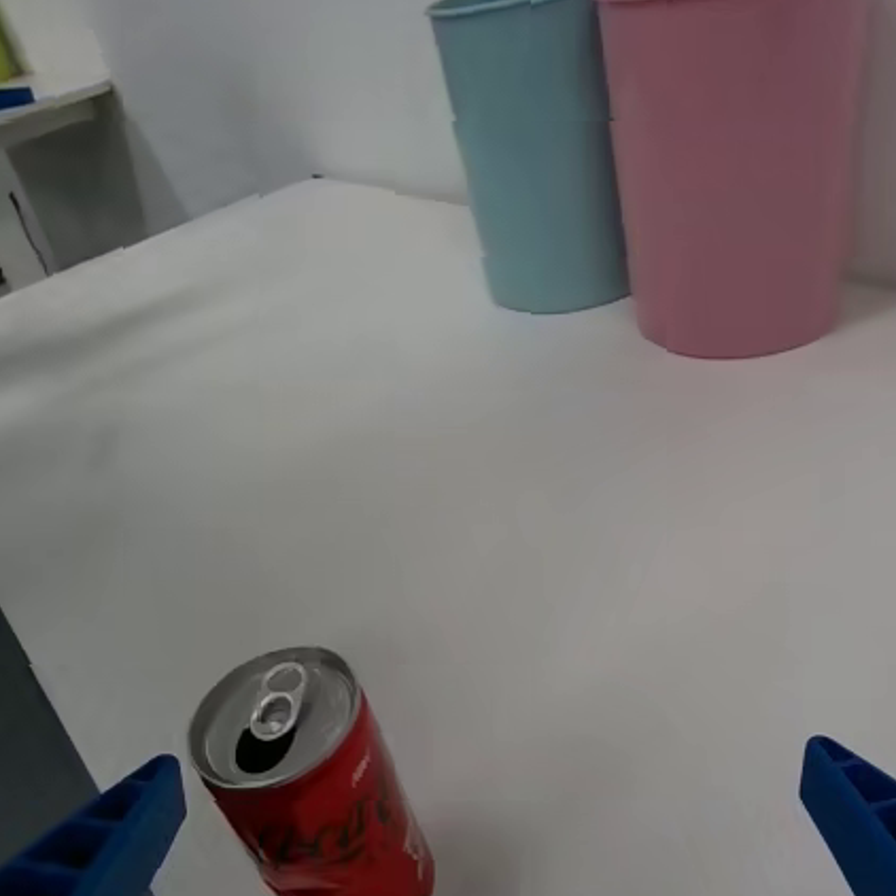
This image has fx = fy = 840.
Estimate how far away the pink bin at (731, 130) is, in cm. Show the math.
Physical span ≈ 14.3 cm
Edges: (616, 168), (852, 136)
Apparent span = √((852 − 616)² + (168 − 136)²) = 238 px
Depth = focal length × physical span ÷ apparent span = 840 × 14.3 ÷ 238 = 50.5 cm
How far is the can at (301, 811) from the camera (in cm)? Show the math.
Physical span ≈ 4.8 cm
Edges: (244, 843), (391, 761)
Apparent span = √((391 − 244)² + (843 − 761)²) = 168 px
Depth = focal length × physical span ÷ apparent span = 840 × 4.8 ÷ 168 = 24.0 cm
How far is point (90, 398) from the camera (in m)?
0.707
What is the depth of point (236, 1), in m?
1.110
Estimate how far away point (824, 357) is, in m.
0.544
